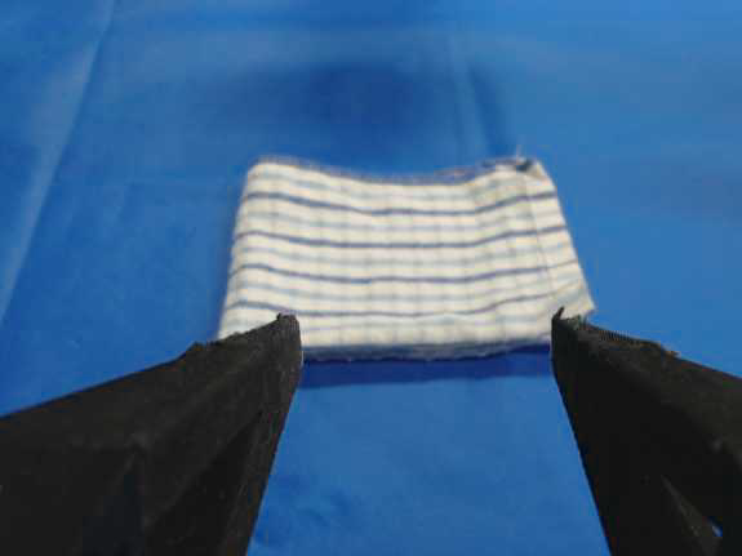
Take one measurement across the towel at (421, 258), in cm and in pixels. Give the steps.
Actual size ≈ 18.6 cm
Endpoints: (232, 258), (576, 258)
Size in the image = 576 - 232 = 344 px
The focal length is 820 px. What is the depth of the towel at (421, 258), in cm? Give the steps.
Depth = focal length · actual size / size in the image = 820 · 18.6 / 344 = 44.3 cm
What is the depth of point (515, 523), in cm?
35.3
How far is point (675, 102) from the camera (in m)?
0.569
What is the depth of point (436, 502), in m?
0.359
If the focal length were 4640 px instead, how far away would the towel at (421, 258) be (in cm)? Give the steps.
Depth = focal length · actual size / size in the image = 4640 · 18.6 / 344 = 250.9 cm
